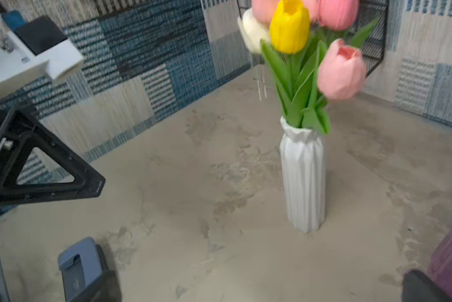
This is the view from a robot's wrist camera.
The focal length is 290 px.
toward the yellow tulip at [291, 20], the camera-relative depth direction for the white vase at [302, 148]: closer
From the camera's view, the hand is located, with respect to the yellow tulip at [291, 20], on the left.
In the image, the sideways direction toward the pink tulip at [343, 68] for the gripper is right.
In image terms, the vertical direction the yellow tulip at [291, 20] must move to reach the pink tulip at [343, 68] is down.
